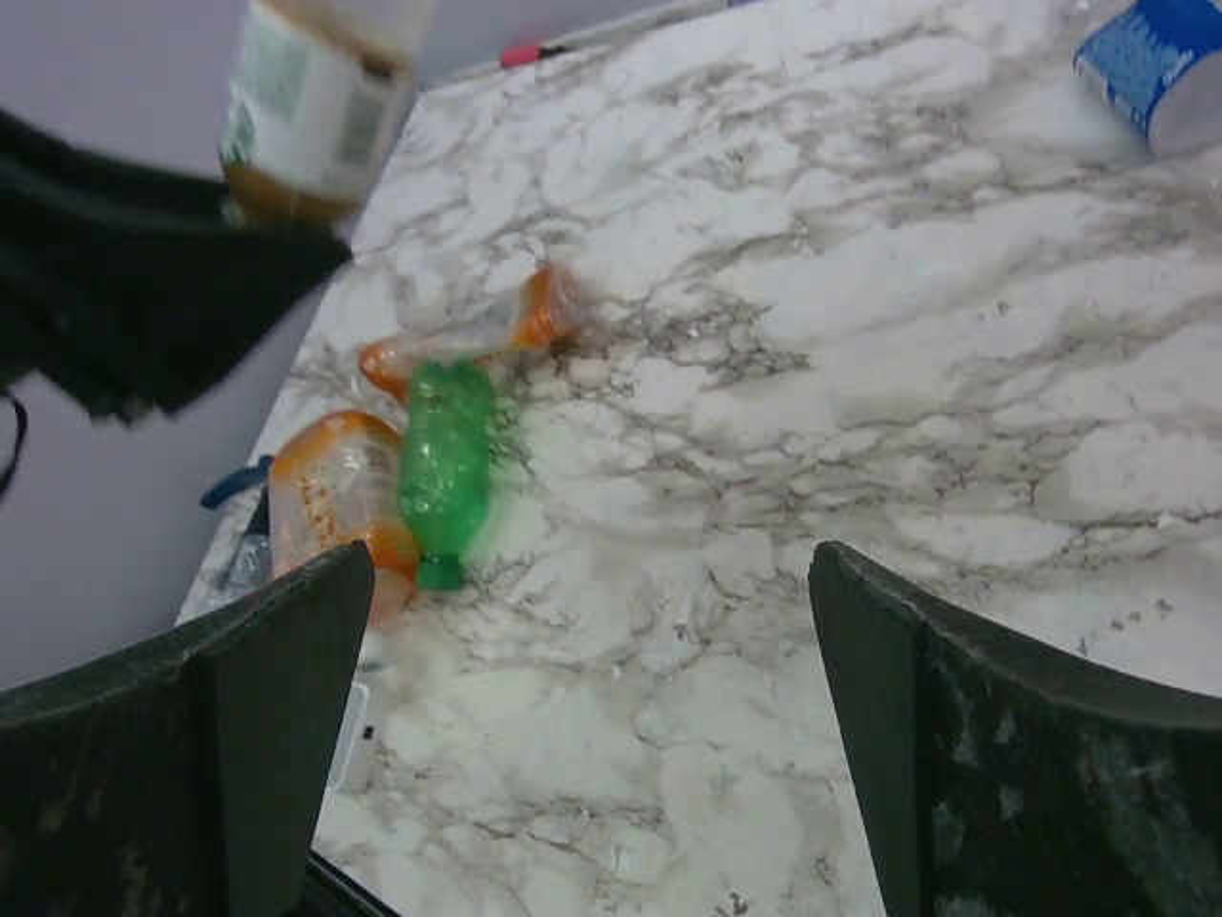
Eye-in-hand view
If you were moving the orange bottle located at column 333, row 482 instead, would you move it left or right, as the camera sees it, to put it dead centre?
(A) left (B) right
(B)
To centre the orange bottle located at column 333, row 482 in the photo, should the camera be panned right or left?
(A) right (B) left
(B)
